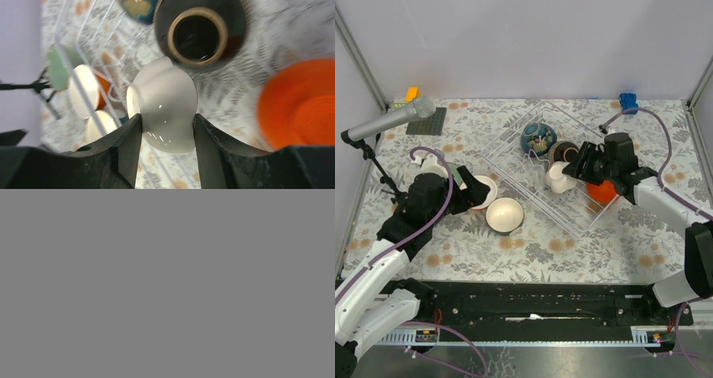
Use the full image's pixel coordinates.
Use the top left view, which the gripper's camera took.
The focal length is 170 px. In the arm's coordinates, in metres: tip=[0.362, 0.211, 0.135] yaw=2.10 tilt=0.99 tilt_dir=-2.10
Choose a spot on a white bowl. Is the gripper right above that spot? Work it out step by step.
White bowl: at (167, 106)
Going straight down, the gripper lands at: (168, 117)
Offset right in the image ≈ 0.006 m
Offset up in the image ≈ 0.010 m
Image right, in the arm's axes = (cos(yaw), sin(yaw)) = (cos(2.10), sin(2.10)) = (-0.505, 0.863)
Image up, in the arm's axes = (-sin(yaw), cos(yaw)) = (-0.863, -0.505)
Move = offset right × image right + offset up × image up = 0.006 × (-0.505, 0.863) + 0.010 × (-0.863, -0.505) = (-0.012, 0.000) m
Goal = tip + move = (0.362, 0.211) + (-0.012, 0.000) = (0.350, 0.211) m
Length of the move = √((-0.012)² + 0.000²) = 0.012 m
Lined up (within 0.02 m)? 0.012 < 0.02, so yes
